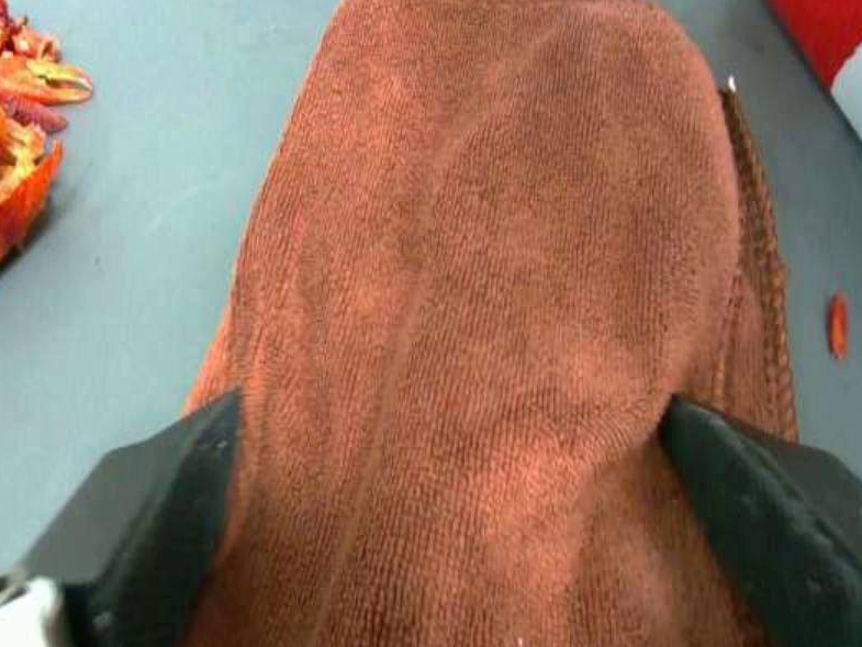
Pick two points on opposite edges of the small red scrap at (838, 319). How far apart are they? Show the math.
True size ≈ 1.6 cm
Edges: (838, 291), (838, 360)
Size in the image = 360 - 291 = 69 px
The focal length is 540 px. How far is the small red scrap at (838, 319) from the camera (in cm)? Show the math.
Depth = focal length · true size / size in the image = 540 · 1.6 / 69 = 12.5 cm
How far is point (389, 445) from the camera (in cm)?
11.3
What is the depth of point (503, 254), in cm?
13.1
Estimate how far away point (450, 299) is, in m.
0.126
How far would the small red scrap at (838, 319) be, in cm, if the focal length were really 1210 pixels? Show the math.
Depth = focal length · true size / size in the image = 1210 · 1.6 / 69 = 28.1 cm
